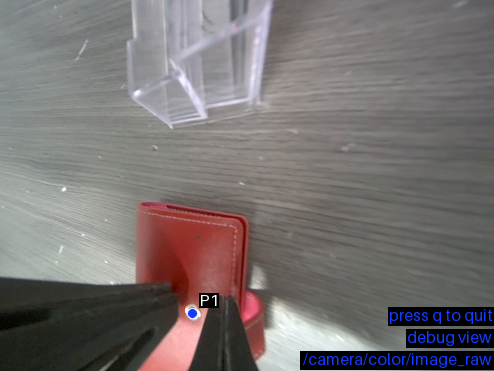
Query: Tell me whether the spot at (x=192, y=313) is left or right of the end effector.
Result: left
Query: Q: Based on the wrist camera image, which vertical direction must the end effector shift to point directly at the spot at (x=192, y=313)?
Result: down
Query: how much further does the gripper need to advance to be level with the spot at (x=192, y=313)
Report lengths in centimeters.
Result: 1.1
